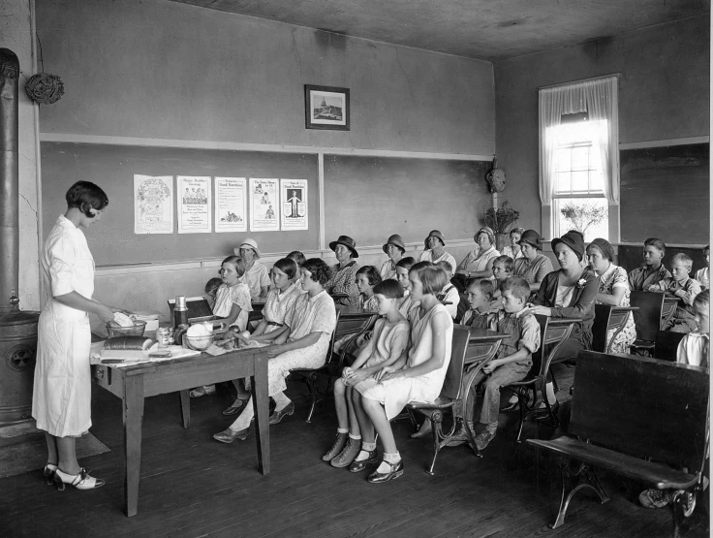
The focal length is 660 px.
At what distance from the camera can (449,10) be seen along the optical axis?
8.20 meters

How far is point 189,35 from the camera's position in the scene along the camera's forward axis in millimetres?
7773

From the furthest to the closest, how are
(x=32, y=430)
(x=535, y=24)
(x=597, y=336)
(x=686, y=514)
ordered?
(x=535, y=24) → (x=597, y=336) → (x=32, y=430) → (x=686, y=514)

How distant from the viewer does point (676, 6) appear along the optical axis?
8.12 metres

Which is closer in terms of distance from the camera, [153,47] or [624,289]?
[624,289]

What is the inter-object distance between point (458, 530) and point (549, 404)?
1.80 m

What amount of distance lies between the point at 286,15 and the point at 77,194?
18.0 ft

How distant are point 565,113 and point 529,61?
113cm

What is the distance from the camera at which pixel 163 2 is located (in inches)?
298

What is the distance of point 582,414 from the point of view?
3.24 metres

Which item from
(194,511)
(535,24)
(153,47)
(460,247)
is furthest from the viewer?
(460,247)

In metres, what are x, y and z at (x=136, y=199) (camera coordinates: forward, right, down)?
(7.39, -2.46, -0.78)

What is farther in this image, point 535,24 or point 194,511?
point 535,24

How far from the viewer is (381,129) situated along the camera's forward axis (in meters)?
9.66

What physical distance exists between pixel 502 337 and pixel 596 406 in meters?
0.96

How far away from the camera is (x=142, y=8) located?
24.3ft

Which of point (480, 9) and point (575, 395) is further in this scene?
point (480, 9)

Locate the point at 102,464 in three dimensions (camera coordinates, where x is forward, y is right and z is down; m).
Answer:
(4.04, -1.55, 1.19)

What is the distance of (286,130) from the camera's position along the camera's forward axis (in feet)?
28.3

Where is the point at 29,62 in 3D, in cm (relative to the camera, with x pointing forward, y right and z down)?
(596, -295, -186)

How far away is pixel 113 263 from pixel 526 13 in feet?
19.1

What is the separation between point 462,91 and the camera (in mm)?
10688

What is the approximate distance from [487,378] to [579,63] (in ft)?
23.3
